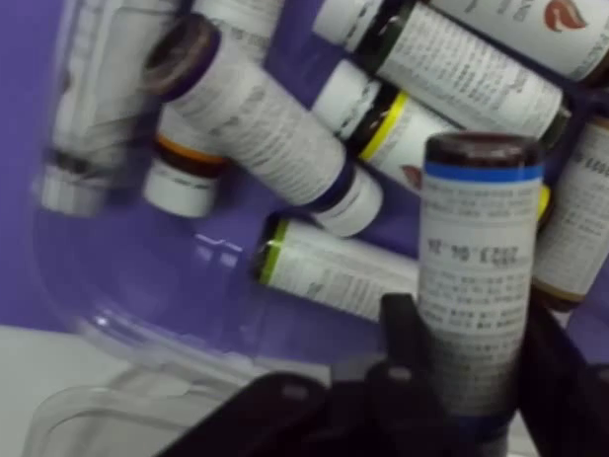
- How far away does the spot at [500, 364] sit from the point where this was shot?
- 0.149 m
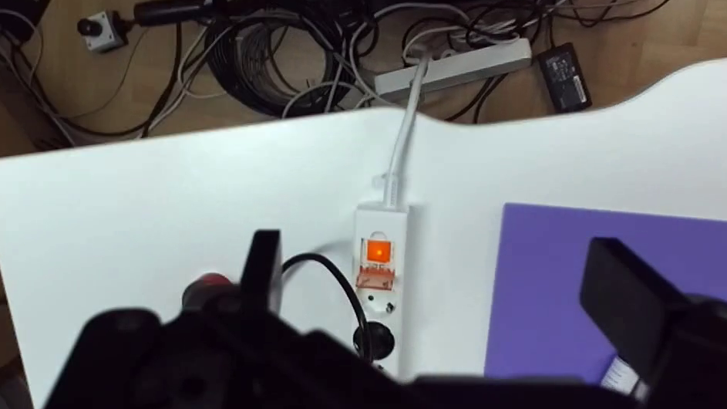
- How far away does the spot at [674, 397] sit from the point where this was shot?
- 0.087 m
